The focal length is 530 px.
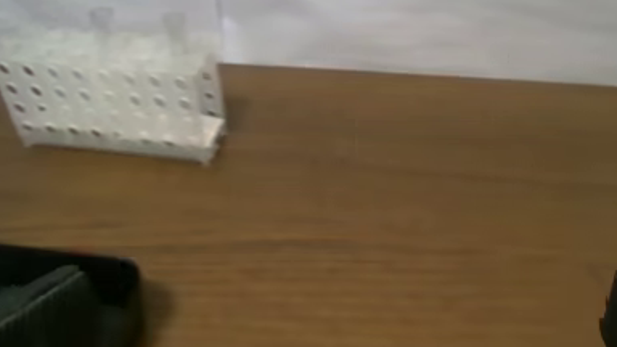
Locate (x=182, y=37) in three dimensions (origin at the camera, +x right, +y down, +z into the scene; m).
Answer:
(-0.106, -0.116, 0.450)

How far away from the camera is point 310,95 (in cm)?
55.6

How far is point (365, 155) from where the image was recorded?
0.473m

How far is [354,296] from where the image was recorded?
352mm

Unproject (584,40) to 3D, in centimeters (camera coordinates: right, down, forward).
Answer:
(29.5, -14.1, 52.9)

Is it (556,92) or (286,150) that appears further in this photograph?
(556,92)

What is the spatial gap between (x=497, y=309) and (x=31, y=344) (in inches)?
12.25

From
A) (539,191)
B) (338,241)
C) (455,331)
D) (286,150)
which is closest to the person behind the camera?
(455,331)

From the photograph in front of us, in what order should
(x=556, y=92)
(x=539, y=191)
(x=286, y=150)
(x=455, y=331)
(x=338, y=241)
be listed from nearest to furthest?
(x=455, y=331) < (x=338, y=241) < (x=539, y=191) < (x=286, y=150) < (x=556, y=92)

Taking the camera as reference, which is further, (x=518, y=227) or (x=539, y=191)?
(x=539, y=191)

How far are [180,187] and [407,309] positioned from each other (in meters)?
0.212

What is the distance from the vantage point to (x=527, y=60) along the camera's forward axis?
0.553 meters

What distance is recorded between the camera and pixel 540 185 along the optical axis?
431 millimetres

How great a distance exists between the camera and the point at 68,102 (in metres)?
0.460

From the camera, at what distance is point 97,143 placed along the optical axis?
48.1cm

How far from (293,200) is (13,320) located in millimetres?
348

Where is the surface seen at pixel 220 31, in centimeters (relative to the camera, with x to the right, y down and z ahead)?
(-9.7, -15.9, 58.8)

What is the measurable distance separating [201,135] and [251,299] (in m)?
0.162

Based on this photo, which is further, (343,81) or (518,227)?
(343,81)

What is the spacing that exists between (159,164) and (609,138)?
41.8 centimetres

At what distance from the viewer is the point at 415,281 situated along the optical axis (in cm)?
35.9

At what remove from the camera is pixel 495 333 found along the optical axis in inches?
12.80

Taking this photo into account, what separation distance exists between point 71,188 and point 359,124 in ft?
0.847
